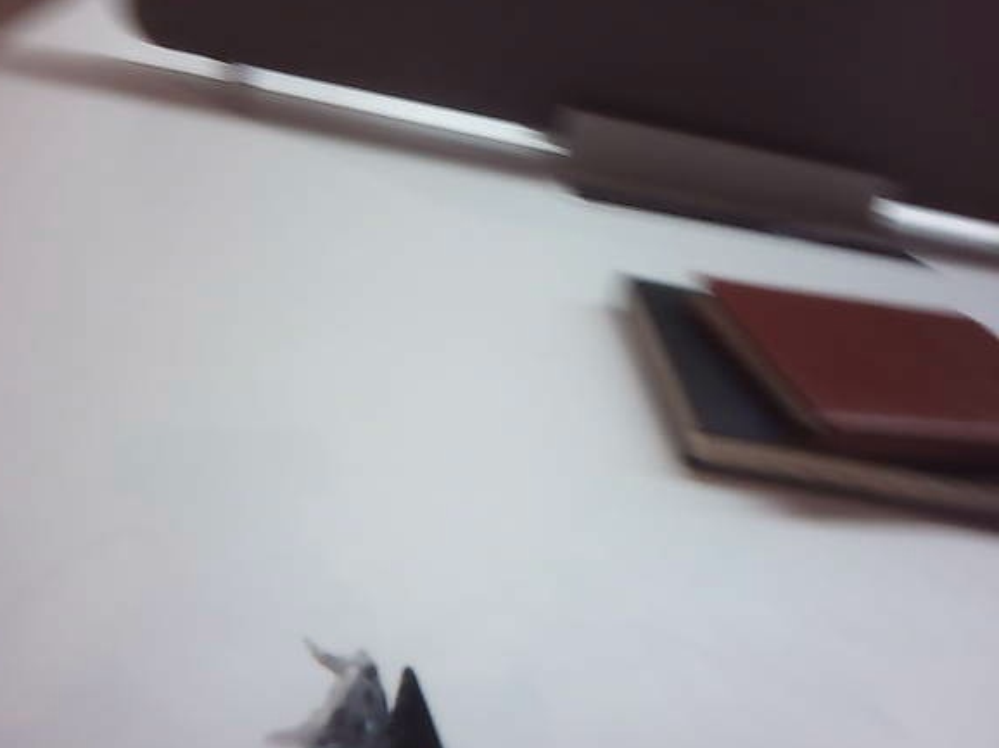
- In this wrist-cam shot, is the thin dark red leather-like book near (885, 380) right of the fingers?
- Yep.
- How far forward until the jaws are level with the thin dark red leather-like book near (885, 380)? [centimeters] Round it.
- 31 centimeters.
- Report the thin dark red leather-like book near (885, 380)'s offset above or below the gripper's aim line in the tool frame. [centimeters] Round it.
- Down by 13 centimeters.
